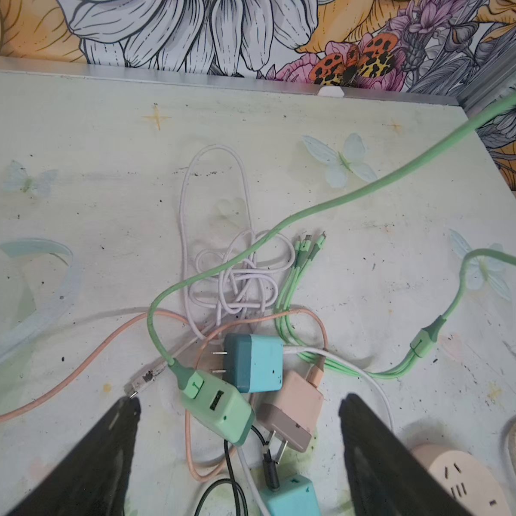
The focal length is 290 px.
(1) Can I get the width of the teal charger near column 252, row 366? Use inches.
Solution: 1.9 in.
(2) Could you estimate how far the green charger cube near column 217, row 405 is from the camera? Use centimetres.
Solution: 20.4 cm.
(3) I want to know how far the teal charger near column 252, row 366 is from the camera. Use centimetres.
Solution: 22.8 cm.
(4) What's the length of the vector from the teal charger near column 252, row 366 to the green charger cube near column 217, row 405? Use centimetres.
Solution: 3.9 cm.
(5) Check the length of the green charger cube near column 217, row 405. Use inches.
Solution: 1.7 in.
